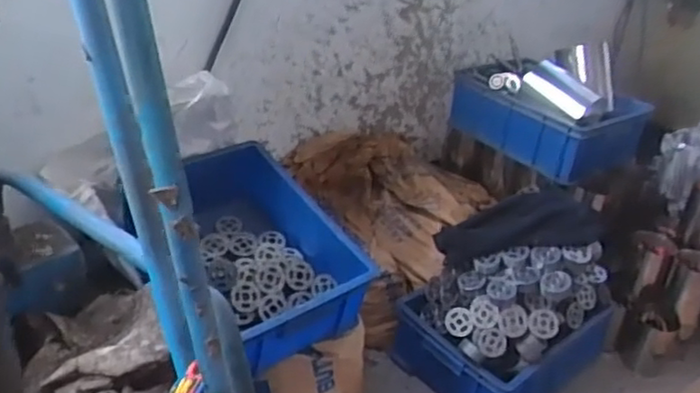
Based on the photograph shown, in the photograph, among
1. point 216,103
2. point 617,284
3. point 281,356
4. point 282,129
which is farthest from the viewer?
point 617,284

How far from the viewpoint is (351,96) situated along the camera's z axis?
162.4 centimetres

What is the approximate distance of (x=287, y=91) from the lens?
1460mm

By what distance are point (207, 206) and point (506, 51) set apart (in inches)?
40.20

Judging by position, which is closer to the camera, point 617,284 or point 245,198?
point 245,198

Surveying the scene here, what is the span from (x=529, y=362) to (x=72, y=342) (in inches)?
31.48

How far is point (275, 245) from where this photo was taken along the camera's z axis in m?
1.256

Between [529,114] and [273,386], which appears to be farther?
[529,114]

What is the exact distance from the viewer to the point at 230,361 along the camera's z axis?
2.290ft

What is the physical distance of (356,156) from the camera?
162.7cm

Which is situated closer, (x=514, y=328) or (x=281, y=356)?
(x=281, y=356)

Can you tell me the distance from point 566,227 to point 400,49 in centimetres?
65.8

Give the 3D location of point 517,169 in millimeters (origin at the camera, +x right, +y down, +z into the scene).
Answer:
(438, -72, 1729)

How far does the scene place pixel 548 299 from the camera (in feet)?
4.145

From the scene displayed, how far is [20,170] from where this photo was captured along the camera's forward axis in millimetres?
1102

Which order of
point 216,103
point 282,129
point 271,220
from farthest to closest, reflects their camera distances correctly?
point 282,129
point 271,220
point 216,103

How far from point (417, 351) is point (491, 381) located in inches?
7.26

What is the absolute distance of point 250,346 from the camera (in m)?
1.003

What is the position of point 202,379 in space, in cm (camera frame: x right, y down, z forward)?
(-13.9, 17.3, 62.3)

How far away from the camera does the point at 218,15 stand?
1.233m

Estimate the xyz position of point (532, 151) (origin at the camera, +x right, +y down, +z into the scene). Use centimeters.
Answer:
(44.2, -10.8, 159.7)

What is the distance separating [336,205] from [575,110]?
1.954ft

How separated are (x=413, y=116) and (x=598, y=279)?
65.3 cm
